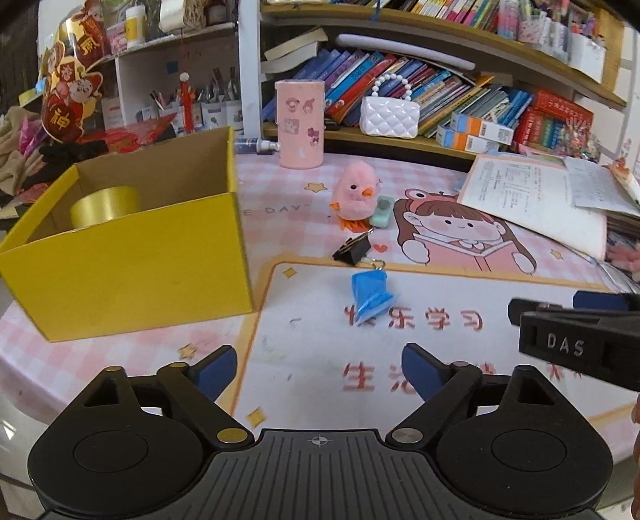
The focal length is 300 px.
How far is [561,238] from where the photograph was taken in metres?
0.370

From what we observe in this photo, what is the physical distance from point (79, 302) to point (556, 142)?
102.1 cm

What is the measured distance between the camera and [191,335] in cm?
24.1

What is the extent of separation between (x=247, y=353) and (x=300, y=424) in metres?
0.074

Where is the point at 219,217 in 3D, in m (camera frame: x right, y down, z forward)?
(-0.070, -0.040, 0.192)

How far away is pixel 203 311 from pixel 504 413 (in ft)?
0.780

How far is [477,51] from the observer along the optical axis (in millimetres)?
495

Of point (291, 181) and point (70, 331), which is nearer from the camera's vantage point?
point (70, 331)

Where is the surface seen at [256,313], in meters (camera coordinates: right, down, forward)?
(-0.059, 0.033, 0.264)

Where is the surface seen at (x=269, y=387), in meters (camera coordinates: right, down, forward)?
(-0.039, 0.083, 0.210)

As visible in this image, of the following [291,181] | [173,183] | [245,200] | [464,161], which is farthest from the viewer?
[464,161]

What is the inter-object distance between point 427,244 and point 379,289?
5.23 inches

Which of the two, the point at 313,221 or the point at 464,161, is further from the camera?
the point at 464,161

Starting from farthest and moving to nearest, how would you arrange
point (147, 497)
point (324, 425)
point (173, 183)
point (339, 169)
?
1. point (339, 169)
2. point (173, 183)
3. point (324, 425)
4. point (147, 497)

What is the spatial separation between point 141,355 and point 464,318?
0.985ft

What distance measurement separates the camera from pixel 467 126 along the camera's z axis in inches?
21.11

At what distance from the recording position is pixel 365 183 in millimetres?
322

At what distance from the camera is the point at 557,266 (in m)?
0.337

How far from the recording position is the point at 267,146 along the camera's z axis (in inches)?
22.46

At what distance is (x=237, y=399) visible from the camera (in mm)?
200

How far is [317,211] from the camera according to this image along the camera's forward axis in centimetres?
40.2

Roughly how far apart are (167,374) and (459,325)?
0.251 meters

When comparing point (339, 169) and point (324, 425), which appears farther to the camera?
point (339, 169)
